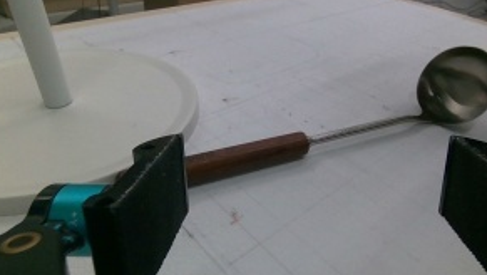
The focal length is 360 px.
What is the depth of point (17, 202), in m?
0.196
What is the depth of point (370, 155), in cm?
27.0
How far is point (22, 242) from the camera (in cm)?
6.0
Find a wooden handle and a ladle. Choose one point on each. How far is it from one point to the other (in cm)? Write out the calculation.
Wooden handle: pixel (216, 165), depth: about 22.9 cm
Ladle: pixel (457, 84), depth: about 31.0 cm
Gap in the image plane: about 20.3 cm
Depth gap = 31.0 - 22.9 = 8.1 cm
Total distance = sqrt(gap in the image plane^2 + depth gap^2) = sqrt(20.3^2 + 8.1^2) = 21.9 cm
